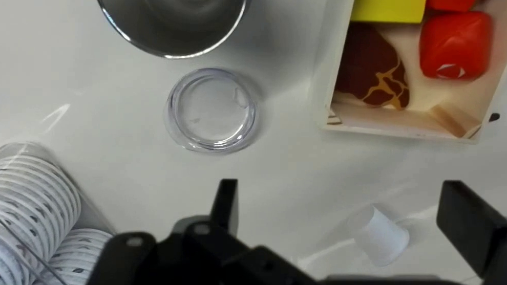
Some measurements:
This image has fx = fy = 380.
From the image, the width of the small white cup located at [381, 239] is estimated at 5.9 centimeters.
Of the small wooden box located at [397, 124] and the small white cup located at [381, 239], nearest the camera position is the small wooden box.
The distance from the small white cup located at [381, 239] to the small wooden box located at [397, 124] is 13.7 centimeters.
